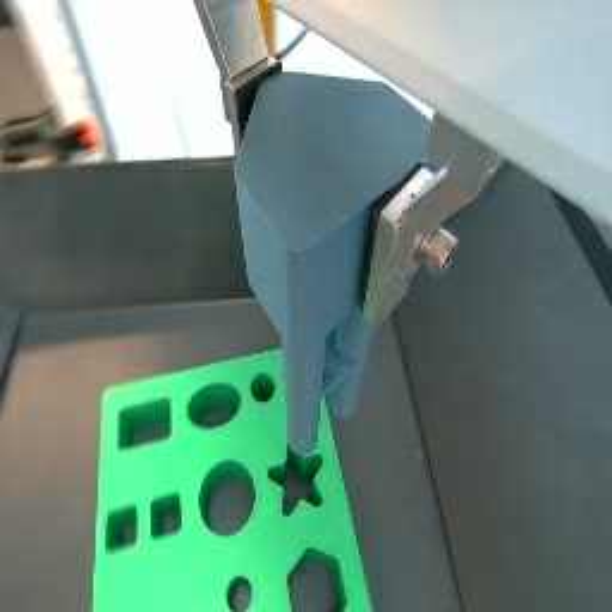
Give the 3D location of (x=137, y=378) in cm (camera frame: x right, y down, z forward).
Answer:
(-19.7, 6.7, 45.3)

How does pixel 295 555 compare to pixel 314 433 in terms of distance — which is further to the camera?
pixel 295 555

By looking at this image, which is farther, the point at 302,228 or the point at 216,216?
the point at 216,216

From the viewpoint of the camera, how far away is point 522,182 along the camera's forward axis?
0.419 meters

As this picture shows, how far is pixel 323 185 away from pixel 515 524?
35.1 centimetres

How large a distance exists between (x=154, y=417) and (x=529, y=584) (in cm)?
38.4

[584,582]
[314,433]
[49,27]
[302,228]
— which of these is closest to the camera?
[302,228]

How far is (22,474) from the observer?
39.7 cm

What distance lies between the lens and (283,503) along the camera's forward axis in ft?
1.291

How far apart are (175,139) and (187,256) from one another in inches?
4.35

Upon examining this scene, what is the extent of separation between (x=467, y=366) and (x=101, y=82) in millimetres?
472

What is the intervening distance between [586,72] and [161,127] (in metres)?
0.469

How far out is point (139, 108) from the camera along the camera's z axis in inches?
17.09

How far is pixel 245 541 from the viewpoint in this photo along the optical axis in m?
0.336

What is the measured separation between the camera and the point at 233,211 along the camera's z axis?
1.477ft

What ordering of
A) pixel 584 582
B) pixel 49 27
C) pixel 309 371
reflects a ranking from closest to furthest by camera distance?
pixel 309 371
pixel 584 582
pixel 49 27

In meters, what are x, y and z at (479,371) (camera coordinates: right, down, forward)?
(0.197, 0.054, 0.406)

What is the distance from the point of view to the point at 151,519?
344 millimetres

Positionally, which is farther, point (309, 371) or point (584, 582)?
point (584, 582)

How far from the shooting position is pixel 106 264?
0.461 metres

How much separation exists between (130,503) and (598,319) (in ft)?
1.476

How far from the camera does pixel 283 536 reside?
1.115 ft

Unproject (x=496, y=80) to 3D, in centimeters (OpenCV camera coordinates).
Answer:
(3.4, -2.9, 6.4)
